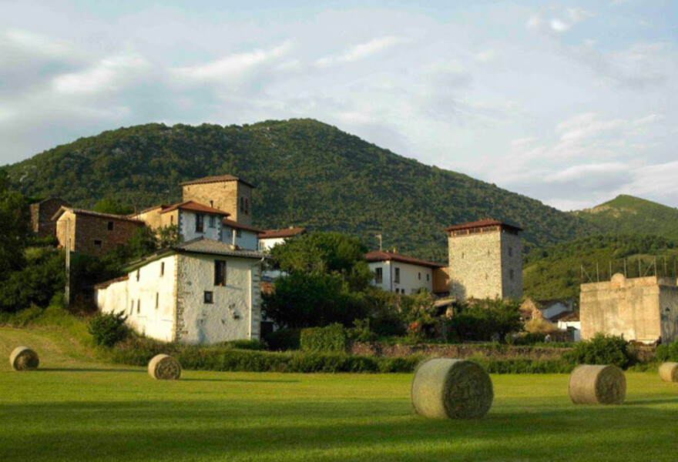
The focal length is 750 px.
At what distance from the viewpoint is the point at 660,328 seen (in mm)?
56750

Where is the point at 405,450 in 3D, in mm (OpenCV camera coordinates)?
(1085, 3570, 12156)

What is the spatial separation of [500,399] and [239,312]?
83.5ft

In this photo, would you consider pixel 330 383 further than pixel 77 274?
No

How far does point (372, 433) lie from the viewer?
14.0 meters

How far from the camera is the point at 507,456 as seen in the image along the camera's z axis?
11.8 meters

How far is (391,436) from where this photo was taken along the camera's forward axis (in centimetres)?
1355

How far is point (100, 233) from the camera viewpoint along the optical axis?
60656mm

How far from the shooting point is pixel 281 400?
2044cm

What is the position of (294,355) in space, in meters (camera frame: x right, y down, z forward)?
(-2.26, 6.35, 38.09)

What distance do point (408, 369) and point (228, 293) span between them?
40.5 feet

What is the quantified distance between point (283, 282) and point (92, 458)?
136ft

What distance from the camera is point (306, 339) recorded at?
4625 centimetres

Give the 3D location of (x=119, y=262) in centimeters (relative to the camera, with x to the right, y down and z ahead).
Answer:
(-1655, 236, 5634)

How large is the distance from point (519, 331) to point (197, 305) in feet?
94.0

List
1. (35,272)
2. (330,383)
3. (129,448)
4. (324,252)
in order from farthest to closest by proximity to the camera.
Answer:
(324,252) > (35,272) > (330,383) > (129,448)

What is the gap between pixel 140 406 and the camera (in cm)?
1759

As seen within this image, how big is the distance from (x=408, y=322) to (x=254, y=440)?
42.8 meters

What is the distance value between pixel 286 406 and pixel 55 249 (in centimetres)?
4319

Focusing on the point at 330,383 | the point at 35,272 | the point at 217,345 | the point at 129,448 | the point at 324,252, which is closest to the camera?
the point at 129,448

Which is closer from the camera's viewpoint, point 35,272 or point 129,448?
point 129,448

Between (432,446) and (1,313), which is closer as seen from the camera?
(432,446)

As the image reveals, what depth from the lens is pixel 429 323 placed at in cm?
5509
